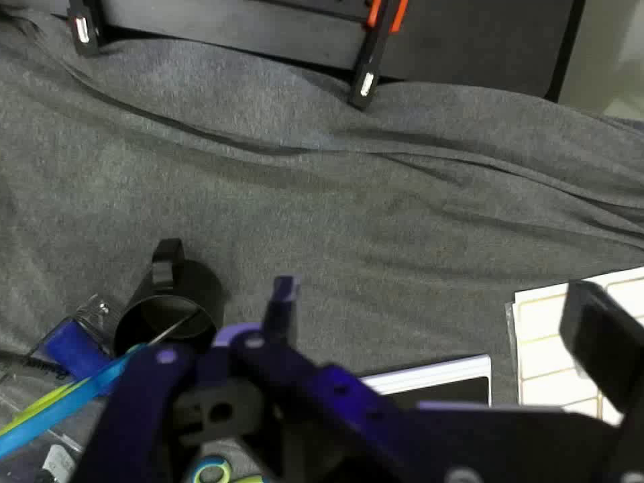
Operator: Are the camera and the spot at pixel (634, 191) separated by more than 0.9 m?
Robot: No.
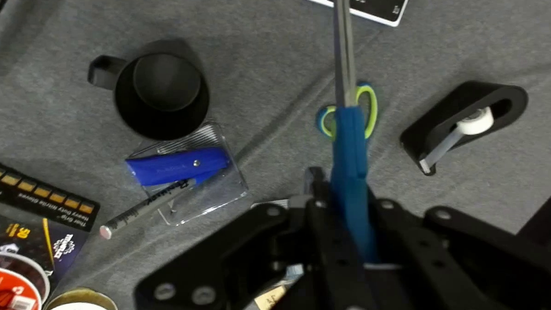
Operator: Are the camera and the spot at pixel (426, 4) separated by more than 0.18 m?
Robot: Yes.
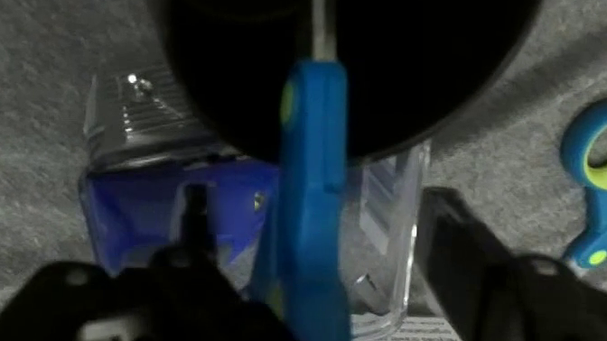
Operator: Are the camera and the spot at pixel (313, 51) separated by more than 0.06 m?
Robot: Yes.
